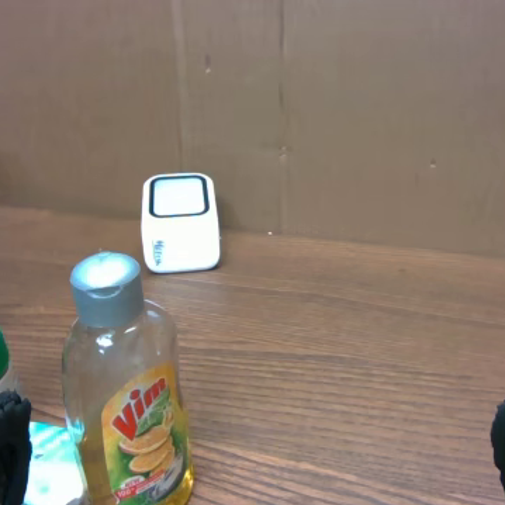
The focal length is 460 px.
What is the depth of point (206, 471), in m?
0.30
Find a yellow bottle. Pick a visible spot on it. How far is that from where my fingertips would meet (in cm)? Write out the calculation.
Where the fingertips would meet: at (273, 419), depth ≈ 9.5 cm
Yellow bottle: at (127, 421), depth ≈ 22.8 cm
Ahead = object depth - fingertip depth = 22.8 - 9.5 = 13.3 cm
Right of the fingertips ≈ -7.4 cm
Down from the fingertips ≈ 5.0 cm
Straight-line distance = √(ahead² + right² + down²) = √(13.3² + (-7.4)² + 5.0²) = 16.0 cm
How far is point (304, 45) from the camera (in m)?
0.55
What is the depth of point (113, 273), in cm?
21.0
